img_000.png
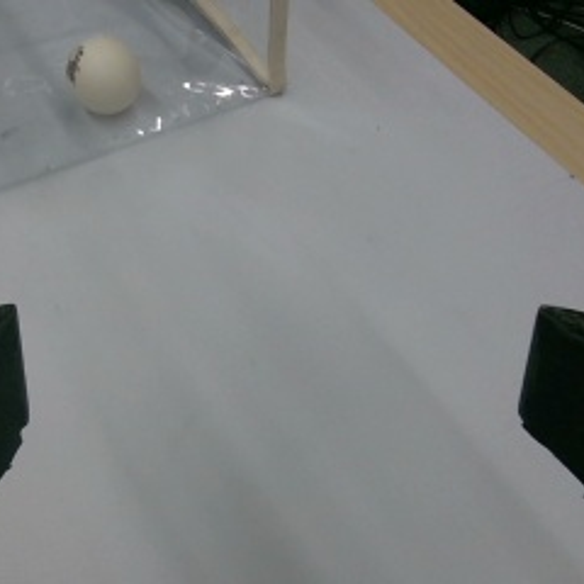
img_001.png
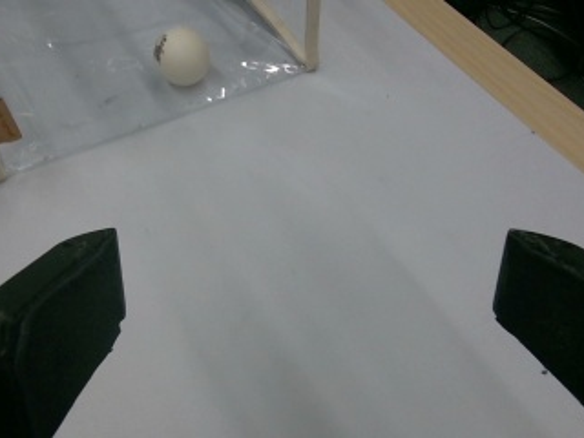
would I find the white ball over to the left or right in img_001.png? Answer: left
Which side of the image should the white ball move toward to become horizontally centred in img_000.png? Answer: right
